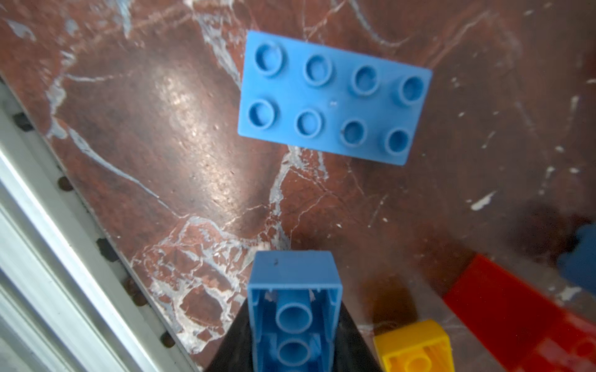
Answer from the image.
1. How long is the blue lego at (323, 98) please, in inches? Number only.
2.5
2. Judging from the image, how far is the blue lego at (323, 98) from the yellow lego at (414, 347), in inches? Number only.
4.5
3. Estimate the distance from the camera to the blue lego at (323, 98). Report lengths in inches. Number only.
2.9
